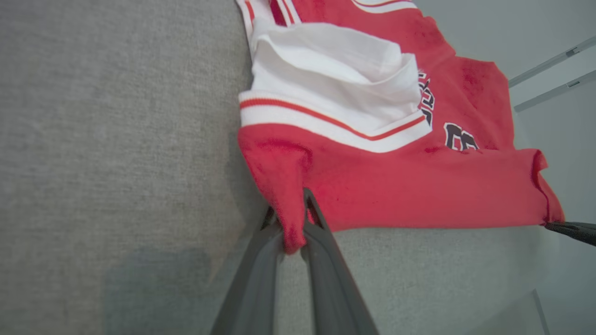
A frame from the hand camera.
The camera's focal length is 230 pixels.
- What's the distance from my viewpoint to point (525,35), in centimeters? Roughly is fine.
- Close to 76 centimeters.
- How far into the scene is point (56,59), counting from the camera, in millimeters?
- Its depth is about 90 millimeters.
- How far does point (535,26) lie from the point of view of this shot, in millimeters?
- Somewhere near 724 millimeters.
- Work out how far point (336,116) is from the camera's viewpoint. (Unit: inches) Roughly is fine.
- It's 6 inches away.
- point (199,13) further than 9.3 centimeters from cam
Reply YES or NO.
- YES
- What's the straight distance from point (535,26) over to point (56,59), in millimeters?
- The distance is about 1217 millimeters.
